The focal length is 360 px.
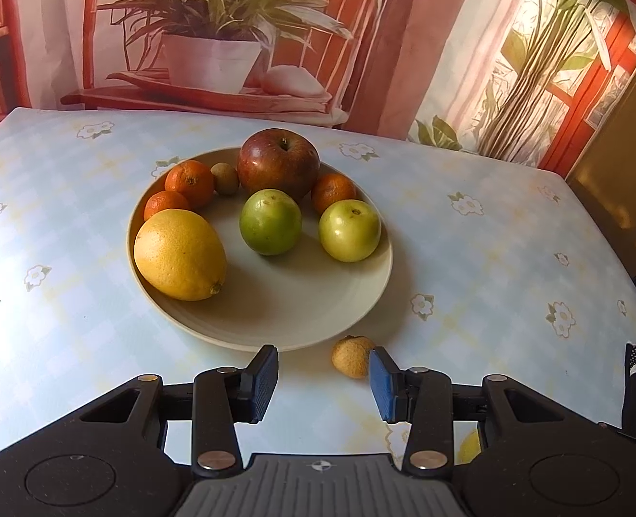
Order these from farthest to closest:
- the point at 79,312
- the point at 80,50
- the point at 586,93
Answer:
the point at 586,93
the point at 80,50
the point at 79,312

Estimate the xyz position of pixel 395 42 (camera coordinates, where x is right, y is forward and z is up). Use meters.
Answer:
(0.108, 0.435, 0.306)

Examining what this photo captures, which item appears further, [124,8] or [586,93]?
[586,93]

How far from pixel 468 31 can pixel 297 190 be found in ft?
1.294

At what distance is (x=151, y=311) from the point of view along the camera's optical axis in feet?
0.738

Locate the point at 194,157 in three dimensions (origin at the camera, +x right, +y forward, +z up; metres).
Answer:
(-0.106, 0.290, 0.087)

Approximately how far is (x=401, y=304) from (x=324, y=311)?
0.065 metres

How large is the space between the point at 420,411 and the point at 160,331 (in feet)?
0.623

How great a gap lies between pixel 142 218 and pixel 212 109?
1.040 ft

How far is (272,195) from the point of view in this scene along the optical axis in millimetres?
240

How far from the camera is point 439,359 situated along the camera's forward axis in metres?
0.246

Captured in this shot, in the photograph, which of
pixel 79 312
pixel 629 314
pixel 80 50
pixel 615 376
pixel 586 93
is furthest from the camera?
pixel 586 93

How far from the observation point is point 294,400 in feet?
0.687

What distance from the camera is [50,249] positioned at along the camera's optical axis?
0.233 metres

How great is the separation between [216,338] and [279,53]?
398mm

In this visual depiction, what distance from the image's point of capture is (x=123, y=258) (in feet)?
0.807

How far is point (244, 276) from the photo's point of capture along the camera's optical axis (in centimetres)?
25.3

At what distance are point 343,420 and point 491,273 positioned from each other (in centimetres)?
20.3

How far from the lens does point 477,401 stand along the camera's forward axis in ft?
0.291

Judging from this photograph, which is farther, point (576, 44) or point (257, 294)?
point (576, 44)

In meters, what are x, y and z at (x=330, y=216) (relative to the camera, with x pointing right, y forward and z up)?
(0.009, 0.260, 0.031)

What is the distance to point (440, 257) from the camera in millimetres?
314

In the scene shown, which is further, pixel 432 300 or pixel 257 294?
pixel 432 300
